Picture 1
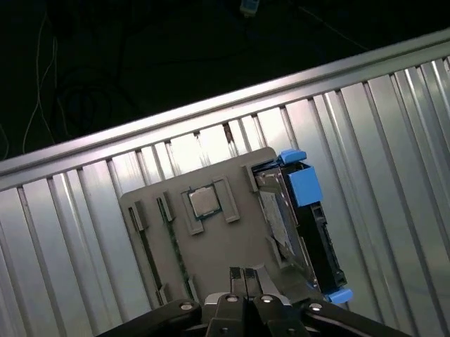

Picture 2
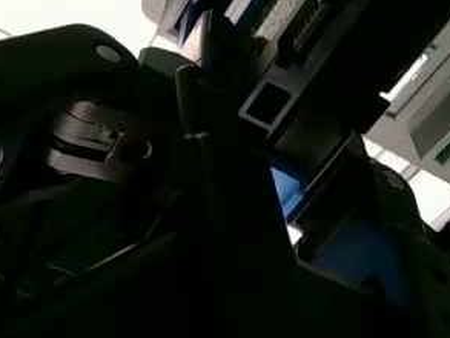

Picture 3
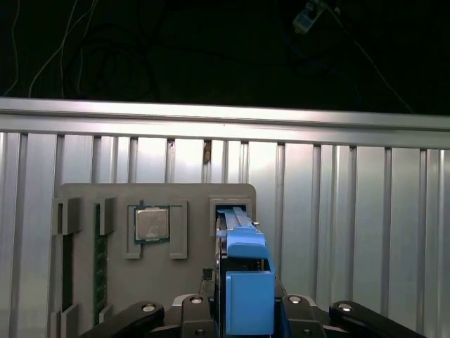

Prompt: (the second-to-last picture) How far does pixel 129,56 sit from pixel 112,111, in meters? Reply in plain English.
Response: The distance from pixel 112,111 to pixel 129,56 is 0.017 m.

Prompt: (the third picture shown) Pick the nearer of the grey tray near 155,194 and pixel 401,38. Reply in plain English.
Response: Between pixel 401,38 and the grey tray near 155,194, the nearer to the camera turns out to be the grey tray near 155,194.

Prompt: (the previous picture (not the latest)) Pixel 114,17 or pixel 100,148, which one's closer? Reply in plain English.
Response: In the depth comparison of pixel 100,148 and pixel 114,17, the closer one is pixel 100,148.

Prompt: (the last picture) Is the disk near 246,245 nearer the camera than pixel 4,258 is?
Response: yes

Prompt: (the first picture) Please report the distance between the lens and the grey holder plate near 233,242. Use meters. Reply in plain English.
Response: Relative to the camera, the grey holder plate near 233,242 sits at a depth of 0.355 m.

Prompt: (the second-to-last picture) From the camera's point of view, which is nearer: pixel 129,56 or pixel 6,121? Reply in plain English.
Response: Checking pixel 129,56 against pixel 6,121, the one with less depth is pixel 6,121.

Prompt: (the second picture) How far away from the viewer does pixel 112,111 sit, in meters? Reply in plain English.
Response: Pixel 112,111 is at a depth of 0.105 m.

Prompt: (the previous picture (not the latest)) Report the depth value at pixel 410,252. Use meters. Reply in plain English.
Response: The range from the camera to pixel 410,252 is 0.101 m.

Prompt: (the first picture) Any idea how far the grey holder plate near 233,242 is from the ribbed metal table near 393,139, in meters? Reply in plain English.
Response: The distance of the grey holder plate near 233,242 from the ribbed metal table near 393,139 is about 0.258 m.

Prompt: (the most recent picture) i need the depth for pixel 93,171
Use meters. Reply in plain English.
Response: The distance from the camera to pixel 93,171 is 0.300 m.

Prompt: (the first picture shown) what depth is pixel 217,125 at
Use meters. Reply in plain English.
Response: Pixel 217,125 sits 0.368 m from the camera.

